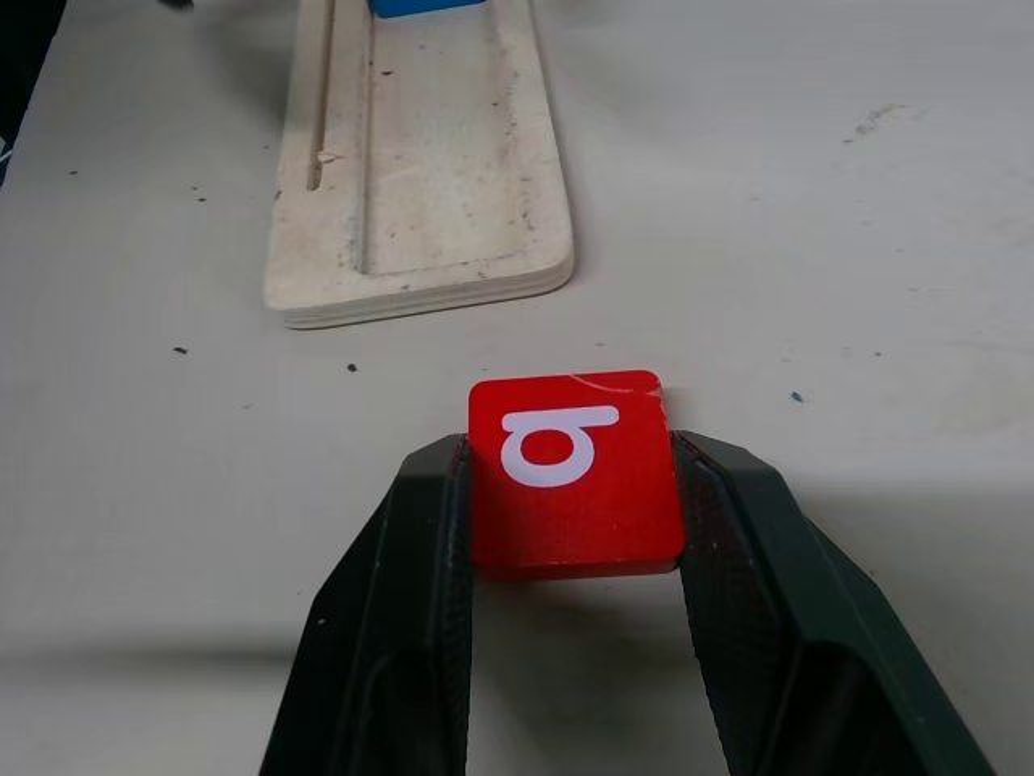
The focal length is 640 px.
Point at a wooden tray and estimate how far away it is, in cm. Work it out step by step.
Location: (422, 180)
Opposite edges: (280, 164), (563, 164)
Size in pixels = 563 - 280 = 283 px
Real size: about 6.4 cm
Depth = focal length * real size / size in pixels = 640 * 6.4 / 283 = 14.5 cm
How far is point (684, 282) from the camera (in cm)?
11.7
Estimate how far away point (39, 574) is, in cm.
10.5
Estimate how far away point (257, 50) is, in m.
0.171
